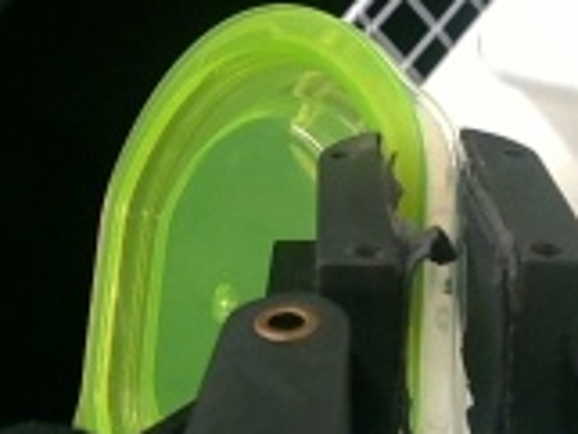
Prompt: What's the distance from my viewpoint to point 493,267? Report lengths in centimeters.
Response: 8.5 cm

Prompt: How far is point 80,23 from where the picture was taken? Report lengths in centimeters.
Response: 110.7 cm

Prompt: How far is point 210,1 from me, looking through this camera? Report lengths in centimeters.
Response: 116.9 cm

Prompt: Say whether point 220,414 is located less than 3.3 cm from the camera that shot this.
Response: no

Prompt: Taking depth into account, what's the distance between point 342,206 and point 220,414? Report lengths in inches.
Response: 1.4 in

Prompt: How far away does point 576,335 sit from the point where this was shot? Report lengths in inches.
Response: 3.1 in

